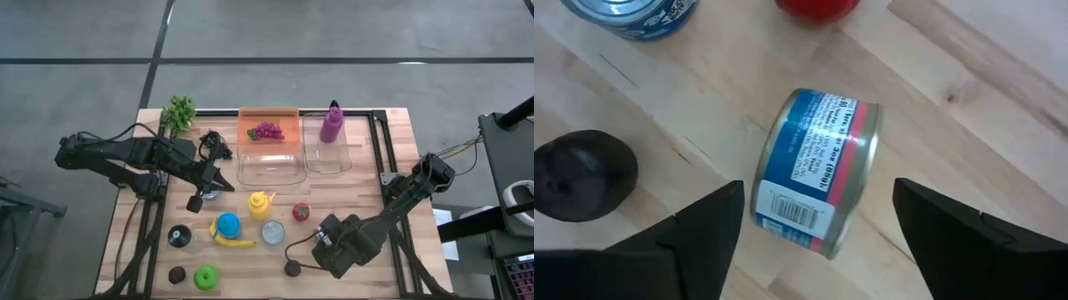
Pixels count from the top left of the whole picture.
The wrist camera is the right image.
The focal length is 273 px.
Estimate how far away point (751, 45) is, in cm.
19.1
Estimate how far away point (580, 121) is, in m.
0.201
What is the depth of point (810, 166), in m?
0.109
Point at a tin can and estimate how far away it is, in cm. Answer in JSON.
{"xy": [814, 170], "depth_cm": 10.9}
